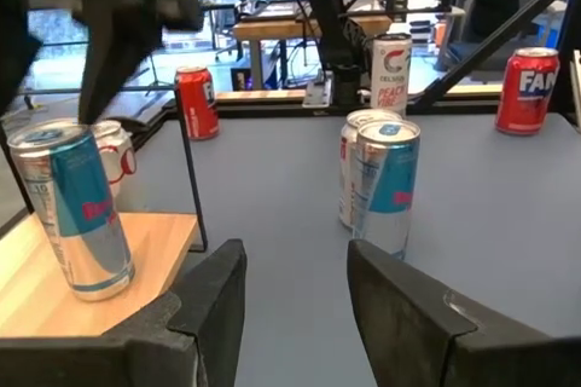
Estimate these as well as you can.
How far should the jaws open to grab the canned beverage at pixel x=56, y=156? 5.3 cm.
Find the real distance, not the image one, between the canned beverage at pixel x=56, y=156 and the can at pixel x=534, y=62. 66.0 cm.
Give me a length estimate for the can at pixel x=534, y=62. 13.1 cm.
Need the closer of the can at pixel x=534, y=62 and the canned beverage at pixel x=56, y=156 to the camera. The canned beverage.
